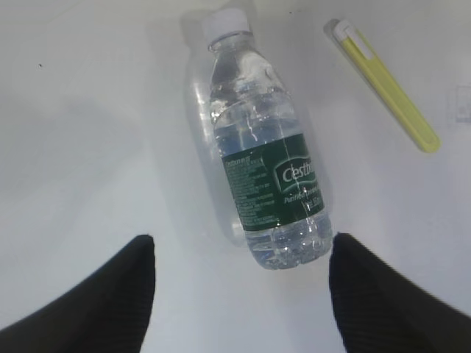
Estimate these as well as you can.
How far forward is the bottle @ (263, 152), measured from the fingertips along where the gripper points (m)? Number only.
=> 0.115
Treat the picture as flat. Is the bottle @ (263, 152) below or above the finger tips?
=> above
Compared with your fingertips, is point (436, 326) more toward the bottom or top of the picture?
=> bottom
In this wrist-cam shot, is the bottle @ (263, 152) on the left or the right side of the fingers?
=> right
